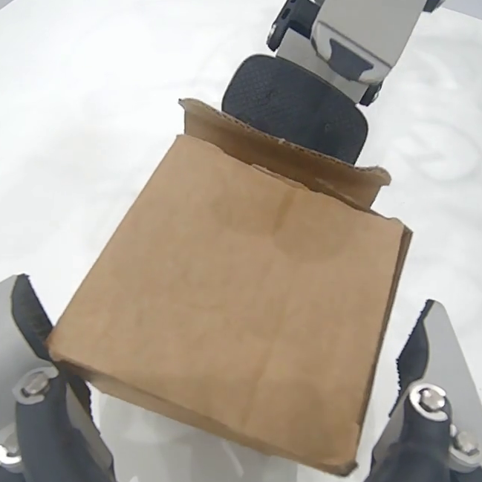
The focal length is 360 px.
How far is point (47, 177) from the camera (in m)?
0.223
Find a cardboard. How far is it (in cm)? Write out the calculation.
Pixel: (235, 305)
Edges: (115, 233), (383, 333)
Span in the image = √((383 - 115)² + (333 - 233)²) = 286 px
True span ≈ 8.5 cm
Depth = focal length · true span / span in the image = 360 · 8.5 / 286 = 10.7 cm
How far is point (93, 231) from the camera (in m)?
0.206
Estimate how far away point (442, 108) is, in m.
0.292
